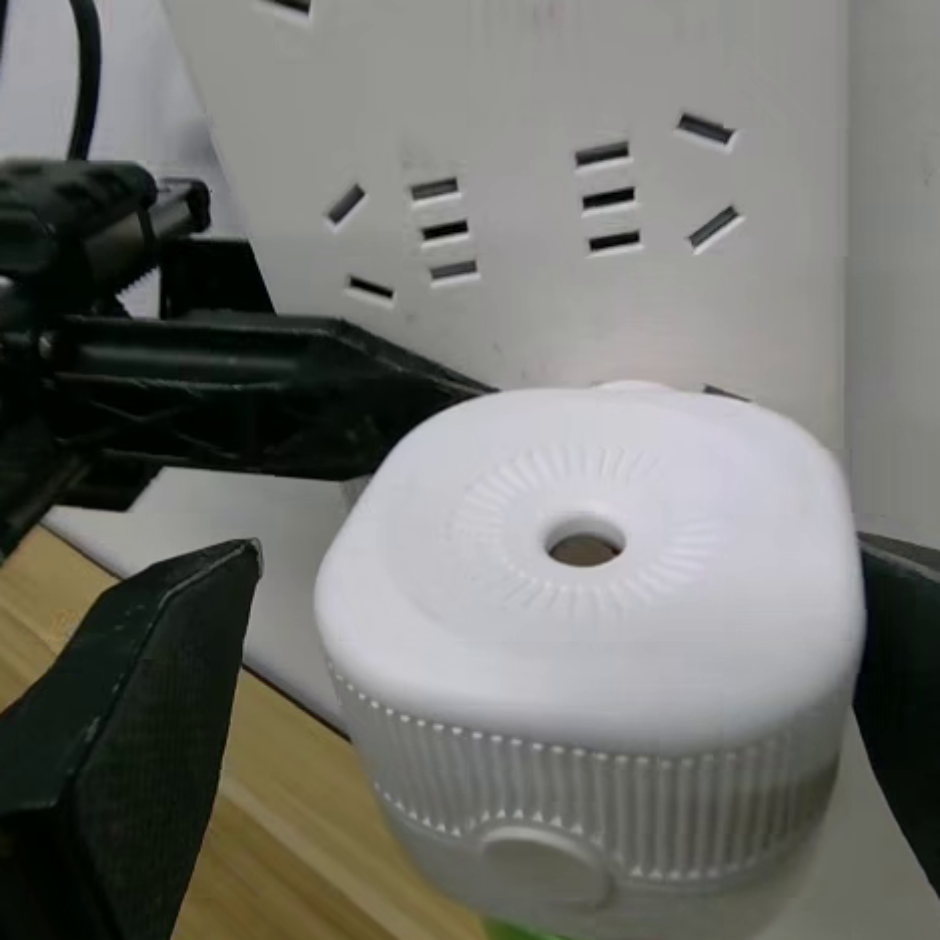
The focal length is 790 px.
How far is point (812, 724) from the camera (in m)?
0.070
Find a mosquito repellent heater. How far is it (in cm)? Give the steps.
Position in the image: (598, 600)
Edge pixels: (316, 600), (845, 711)
Size in the image = √((845 − 316)² + (711 − 600)²) = 541 px
Real size ≈ 5.4 cm
Distance = focal length × real size / size in the image = 790 × 5.4 / 541 = 7.9 cm
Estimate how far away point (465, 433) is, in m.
0.103
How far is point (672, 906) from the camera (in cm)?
7.9
